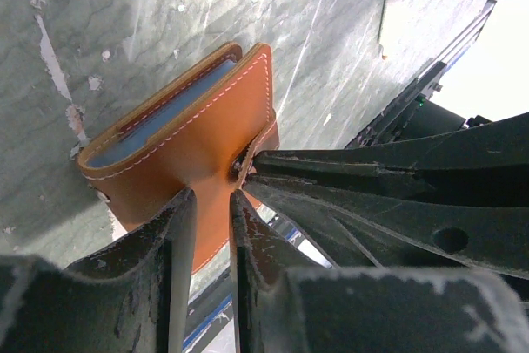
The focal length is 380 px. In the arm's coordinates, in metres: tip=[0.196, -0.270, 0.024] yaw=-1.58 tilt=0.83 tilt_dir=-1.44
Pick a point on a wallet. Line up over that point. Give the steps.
Wallet: pixel (188, 140)
Where the gripper would land: (203, 187)
Offset right in the picture ≈ -0.005 m
Offset up in the picture ≈ 0.029 m
Picture right, in the arm's axes = (cos(yaw), sin(yaw)) = (cos(-1.58), sin(-1.58)) = (-0.009, -1.000)
Picture up, in the arm's axes = (-sin(yaw), cos(yaw)) = (1.000, -0.009)
Move = offset right × picture right + offset up × picture up = -0.005 × (-0.009, -1.000) + 0.029 × (1.000, -0.009) = (0.029, 0.005) m
New position = tip + move = (0.196, -0.270) + (0.029, 0.005) = (0.225, -0.265) m
Length of the move = √(0.029² + 0.005²) = 0.029 m
Lined up to begin with (within 0.02 m)? 0.029 ≥ 0.02, so no
